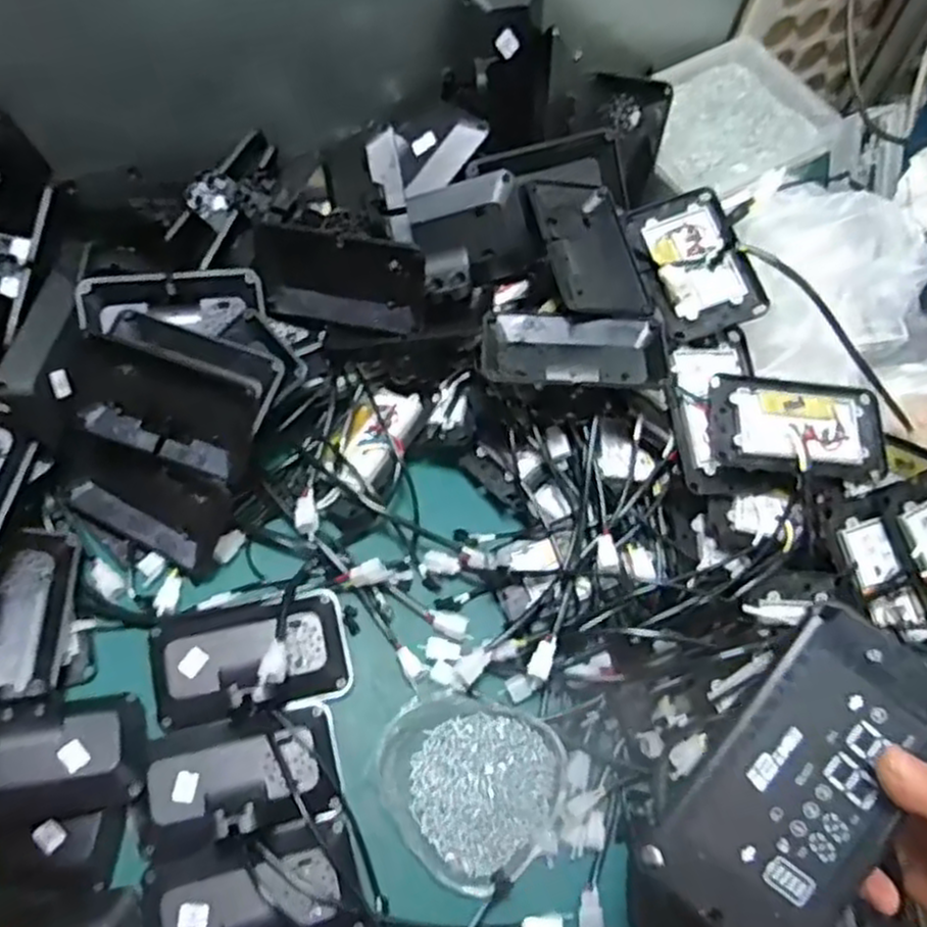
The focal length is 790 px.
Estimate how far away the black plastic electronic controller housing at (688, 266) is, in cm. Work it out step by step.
Endpoints: (665, 201), (724, 333)
True span: about 13.1 cm
Apparent span = sqrt((724 - 665)^2 + (333 - 201)^2) = 145 px
Depth = focal length * true span / apparent span = 790 * 13.1 / 145 = 71.4 cm
